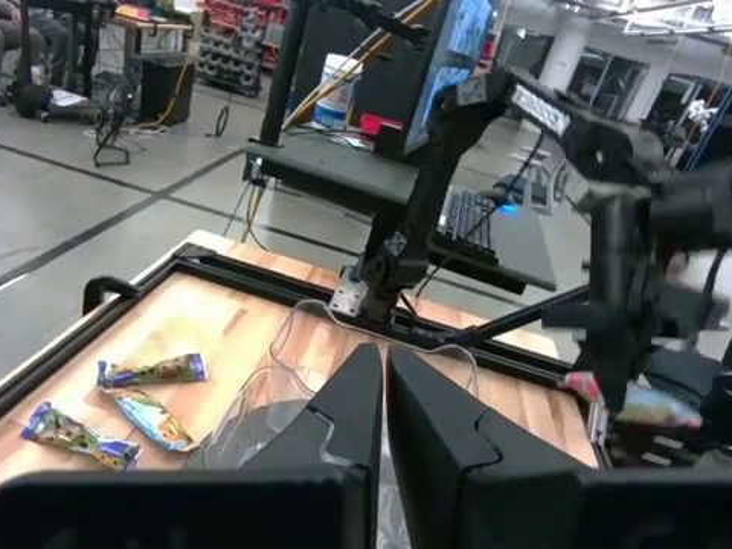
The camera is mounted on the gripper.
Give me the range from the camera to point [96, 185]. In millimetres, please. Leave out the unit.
2616
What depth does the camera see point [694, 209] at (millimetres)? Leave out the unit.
413
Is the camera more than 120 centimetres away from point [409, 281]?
No.
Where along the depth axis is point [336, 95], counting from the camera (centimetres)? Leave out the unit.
123.0
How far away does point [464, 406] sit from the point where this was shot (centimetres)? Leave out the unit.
7.6
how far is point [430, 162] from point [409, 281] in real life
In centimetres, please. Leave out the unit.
17.7
